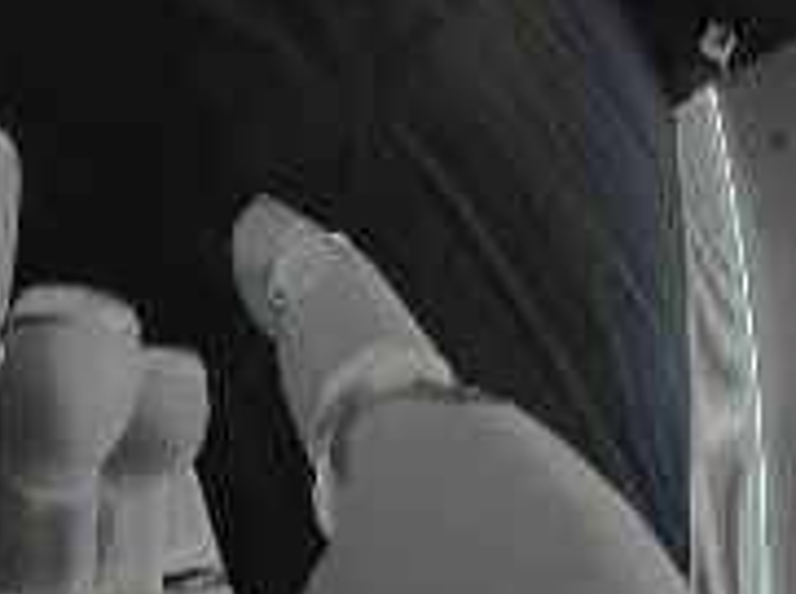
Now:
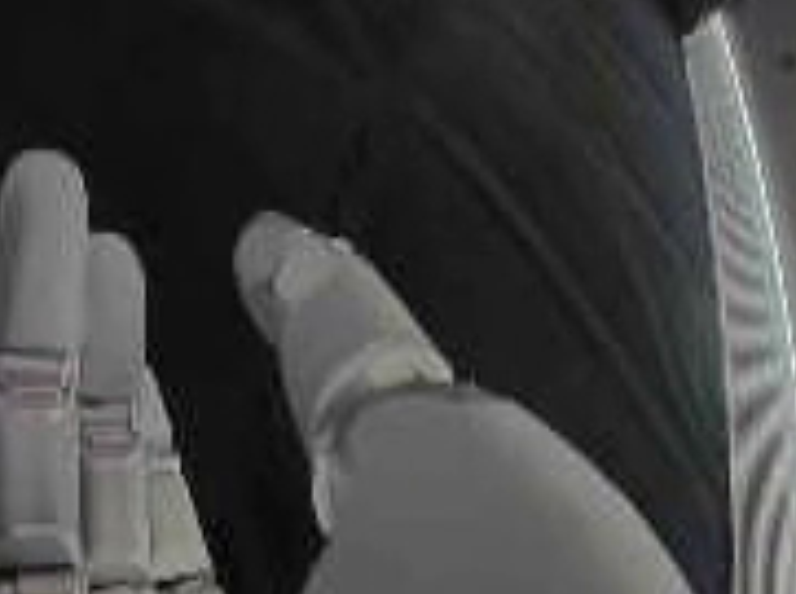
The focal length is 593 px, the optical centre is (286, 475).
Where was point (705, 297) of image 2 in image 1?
[677, 357]
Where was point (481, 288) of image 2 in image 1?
[451, 317]
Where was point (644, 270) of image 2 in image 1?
[616, 323]
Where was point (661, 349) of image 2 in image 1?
[628, 403]
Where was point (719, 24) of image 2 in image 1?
[711, 97]
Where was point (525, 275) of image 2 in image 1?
[497, 310]
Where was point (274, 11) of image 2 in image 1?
[267, 14]
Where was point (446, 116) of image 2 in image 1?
[430, 143]
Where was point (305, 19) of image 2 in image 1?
[297, 27]
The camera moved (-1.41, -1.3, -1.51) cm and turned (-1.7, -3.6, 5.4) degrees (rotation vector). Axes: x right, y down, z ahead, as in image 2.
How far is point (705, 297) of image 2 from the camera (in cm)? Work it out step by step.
Same point in image 1: (677, 357)
Lens distortion: too large to triangulate
Depth ≈ 130.0 cm
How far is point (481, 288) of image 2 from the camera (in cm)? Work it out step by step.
Same point in image 1: (451, 317)
Lens distortion: too large to triangulate
Depth ≈ 81.7 cm
